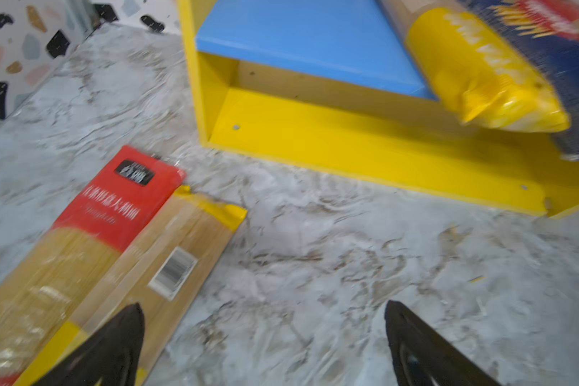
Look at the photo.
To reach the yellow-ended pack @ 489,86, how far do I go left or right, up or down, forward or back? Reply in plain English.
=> Move the gripper 0.16 metres right, 0.07 metres up and 0.12 metres forward.
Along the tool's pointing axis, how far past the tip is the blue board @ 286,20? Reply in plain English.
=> Still 0.24 metres.
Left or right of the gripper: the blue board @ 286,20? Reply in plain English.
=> From what I can see, right.
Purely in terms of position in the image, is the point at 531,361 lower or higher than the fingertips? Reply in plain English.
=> In the image, the point at 531,361 appears lower than the fingertips.
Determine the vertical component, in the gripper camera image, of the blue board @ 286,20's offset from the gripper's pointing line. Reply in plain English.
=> Roughly 0.12 metres up.
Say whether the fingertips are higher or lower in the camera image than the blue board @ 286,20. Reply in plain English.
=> In the camera image, the fingertips appear lower than the blue board @ 286,20.
